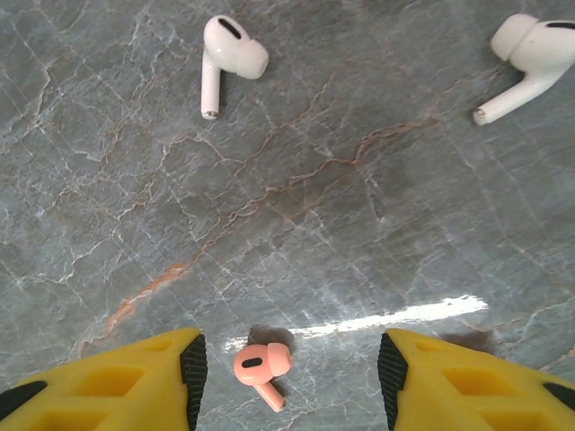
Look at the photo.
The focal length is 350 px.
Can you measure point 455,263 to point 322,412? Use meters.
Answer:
0.085 meters.
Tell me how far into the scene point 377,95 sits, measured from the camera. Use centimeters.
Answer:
11.8 centimeters.
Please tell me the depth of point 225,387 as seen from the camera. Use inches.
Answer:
6.1 inches.
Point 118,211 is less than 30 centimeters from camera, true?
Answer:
Yes.
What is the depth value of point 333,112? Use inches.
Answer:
4.8 inches.
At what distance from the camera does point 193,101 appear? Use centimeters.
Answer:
13.1 centimeters.
